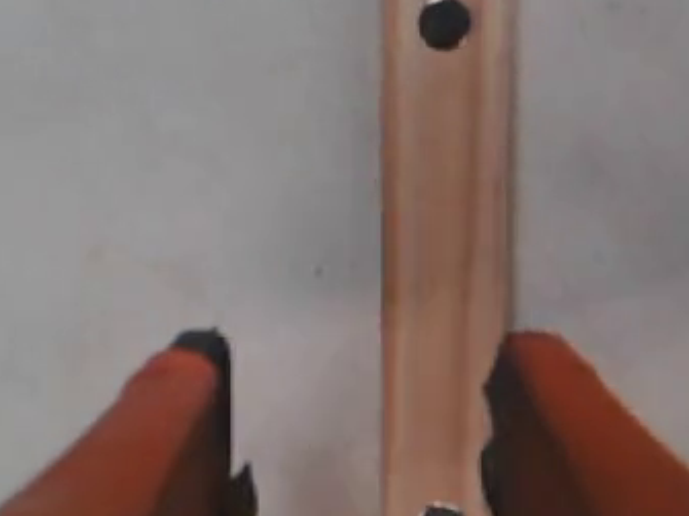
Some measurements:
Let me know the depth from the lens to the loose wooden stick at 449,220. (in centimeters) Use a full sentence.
In camera coordinates, the loose wooden stick at 449,220 has a depth of 14.9 cm.
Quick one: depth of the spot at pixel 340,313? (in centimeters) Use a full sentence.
Relative to the camera, the spot at pixel 340,313 sits at a depth of 15.9 cm.
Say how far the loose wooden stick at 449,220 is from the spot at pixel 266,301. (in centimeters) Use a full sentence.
The estimated distance from the spot at pixel 266,301 to the loose wooden stick at 449,220 is 3.2 cm.
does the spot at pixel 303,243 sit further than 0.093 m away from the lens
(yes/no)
Yes.
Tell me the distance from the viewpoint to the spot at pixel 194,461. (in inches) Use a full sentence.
Along the camera's viewing axis, the spot at pixel 194,461 is 3.8 in out.
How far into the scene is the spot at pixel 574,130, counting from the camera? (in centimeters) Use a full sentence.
The z-distance from the camera to the spot at pixel 574,130 is 14.9 cm.
